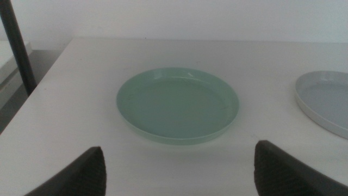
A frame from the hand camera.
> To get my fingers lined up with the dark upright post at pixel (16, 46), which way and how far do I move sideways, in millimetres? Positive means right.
-235
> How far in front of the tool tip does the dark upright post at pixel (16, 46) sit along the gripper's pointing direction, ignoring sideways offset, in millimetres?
270
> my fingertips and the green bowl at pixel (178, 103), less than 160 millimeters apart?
no
